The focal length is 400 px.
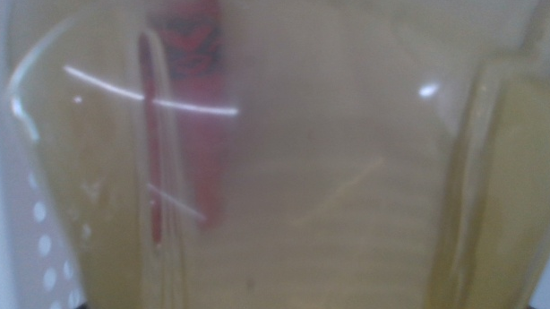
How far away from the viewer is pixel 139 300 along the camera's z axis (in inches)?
3.37

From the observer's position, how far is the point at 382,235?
0.877ft

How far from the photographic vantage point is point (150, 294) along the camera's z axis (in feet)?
0.300

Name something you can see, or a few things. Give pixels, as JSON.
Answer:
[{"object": "yellow juice bottle", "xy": [282, 174]}]

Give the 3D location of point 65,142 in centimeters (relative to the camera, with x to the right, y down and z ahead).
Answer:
(-14.5, -0.8, 28.4)

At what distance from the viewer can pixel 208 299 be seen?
0.141 meters

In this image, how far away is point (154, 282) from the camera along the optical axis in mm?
95

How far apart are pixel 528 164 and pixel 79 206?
0.340 metres

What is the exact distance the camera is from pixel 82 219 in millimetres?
243

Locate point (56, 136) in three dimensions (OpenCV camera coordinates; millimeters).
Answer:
(-152, -13, 286)

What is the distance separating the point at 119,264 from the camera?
14.8cm

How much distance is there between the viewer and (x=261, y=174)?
274mm

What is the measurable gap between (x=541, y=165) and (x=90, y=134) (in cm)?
35.2
